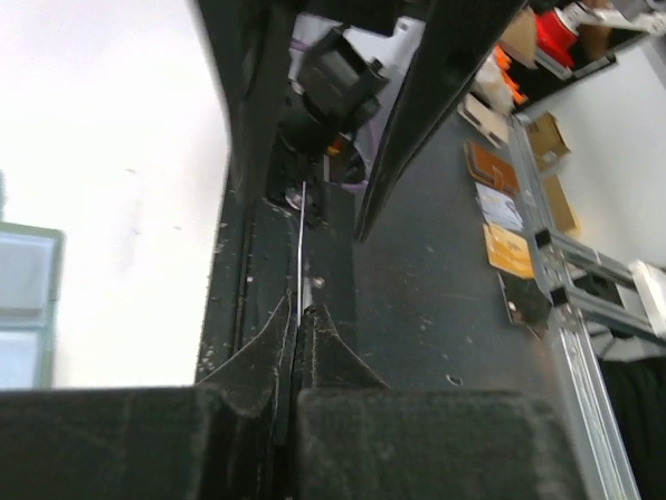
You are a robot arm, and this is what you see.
Is the point at (658, 143) further away from the camera than the point at (217, 322)? Write 1 for yes and 0 for no.
1
Is the point at (35, 62) further away from the camera than the point at (265, 134)? Write 1 for yes and 0 for no.
1
Is the point at (582, 27) further away from the camera than the point at (633, 172)? Write 1 for yes and 0 for no.
0
Please report the distance between the lens and the point at (600, 238). (in meters)
2.23 metres.
I want to know how far the point at (582, 27) is from the point at (658, 143). (in meters)
1.17 metres.
What is the distance between the point at (217, 322) and the point at (600, 238), measured point to point in meters?
2.37 metres.
